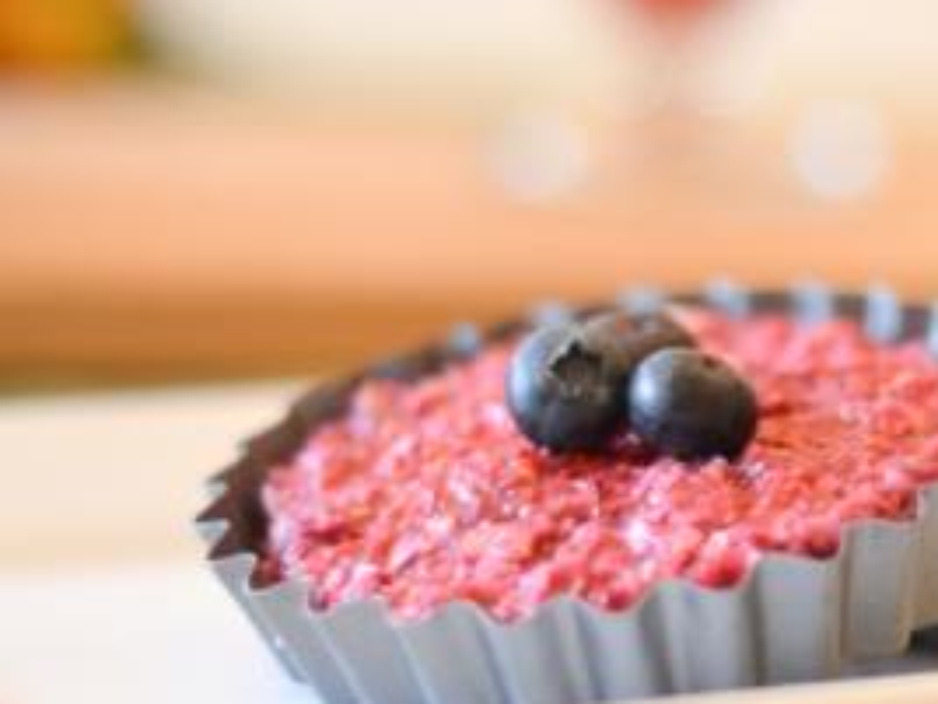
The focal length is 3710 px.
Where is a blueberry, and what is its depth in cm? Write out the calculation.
Pixel: (691, 404)
Opposite edges: (628, 383), (754, 429)
Size in pixels = √((754 - 628)² + (429 - 383)²) = 134 px
Actual size ≈ 1.6 cm
Depth = focal length × actual size / size in pixels = 3710 × 1.6 / 134 = 44.3 cm
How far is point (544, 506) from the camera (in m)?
0.430
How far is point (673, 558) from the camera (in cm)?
41.7
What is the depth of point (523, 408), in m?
0.439
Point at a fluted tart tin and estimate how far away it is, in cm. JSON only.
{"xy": [673, 607], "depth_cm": 41.2}
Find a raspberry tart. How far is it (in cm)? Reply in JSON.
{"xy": [628, 506], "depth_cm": 43.0}
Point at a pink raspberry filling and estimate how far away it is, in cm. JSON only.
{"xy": [628, 502], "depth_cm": 43.0}
